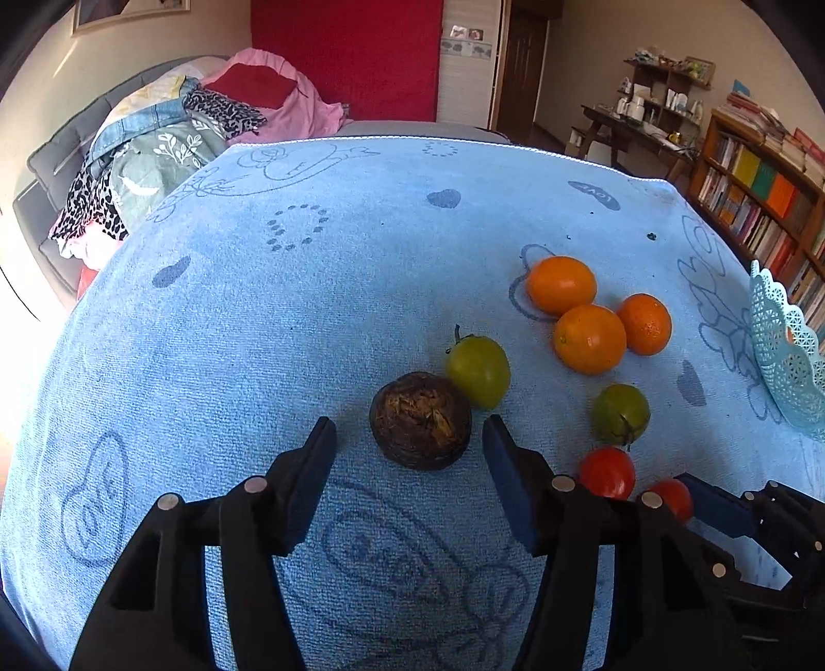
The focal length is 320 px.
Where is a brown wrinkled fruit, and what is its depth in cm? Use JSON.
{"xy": [419, 420], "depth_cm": 11.2}
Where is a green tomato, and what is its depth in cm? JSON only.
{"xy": [479, 368], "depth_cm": 12.8}
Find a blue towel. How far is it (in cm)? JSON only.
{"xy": [289, 330], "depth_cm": 16.0}
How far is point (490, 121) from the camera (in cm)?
264.9
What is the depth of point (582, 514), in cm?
6.2
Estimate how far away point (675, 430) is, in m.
0.13
